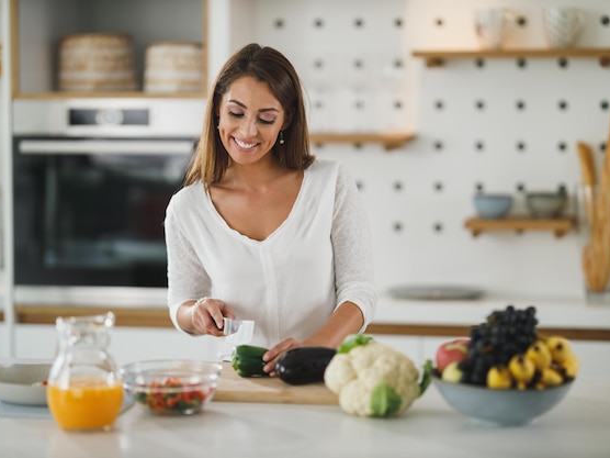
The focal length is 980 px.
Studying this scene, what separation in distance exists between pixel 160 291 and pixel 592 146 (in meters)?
1.81

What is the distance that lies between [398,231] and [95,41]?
1.43 metres

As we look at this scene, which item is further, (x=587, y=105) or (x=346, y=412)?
(x=587, y=105)

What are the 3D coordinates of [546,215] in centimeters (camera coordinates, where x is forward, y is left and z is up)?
(384, -95, 5)

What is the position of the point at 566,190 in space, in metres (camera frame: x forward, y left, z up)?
(3.94, -1.06, 0.15)

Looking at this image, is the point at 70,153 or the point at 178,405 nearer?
the point at 178,405

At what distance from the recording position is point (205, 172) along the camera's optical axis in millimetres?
2506

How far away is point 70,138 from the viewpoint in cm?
377

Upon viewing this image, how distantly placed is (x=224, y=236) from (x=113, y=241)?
145cm

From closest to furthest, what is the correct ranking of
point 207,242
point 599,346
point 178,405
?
point 178,405 → point 207,242 → point 599,346

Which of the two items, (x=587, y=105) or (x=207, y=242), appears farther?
(x=587, y=105)

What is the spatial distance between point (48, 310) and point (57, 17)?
3.86 ft

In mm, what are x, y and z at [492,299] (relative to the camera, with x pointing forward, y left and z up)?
(3870, -741, -278)

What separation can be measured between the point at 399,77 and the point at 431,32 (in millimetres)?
264

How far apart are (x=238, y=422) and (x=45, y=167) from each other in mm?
2301

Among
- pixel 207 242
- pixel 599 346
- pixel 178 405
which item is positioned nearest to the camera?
pixel 178 405

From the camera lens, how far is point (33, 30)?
12.6ft

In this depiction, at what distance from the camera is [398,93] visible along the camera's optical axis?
4008 mm

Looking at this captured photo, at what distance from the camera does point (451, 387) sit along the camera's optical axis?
168 centimetres

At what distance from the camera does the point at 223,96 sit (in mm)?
2396

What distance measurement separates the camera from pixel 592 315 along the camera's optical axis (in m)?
3.56

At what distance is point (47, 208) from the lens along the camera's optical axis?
380 cm

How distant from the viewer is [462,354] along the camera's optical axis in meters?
1.73
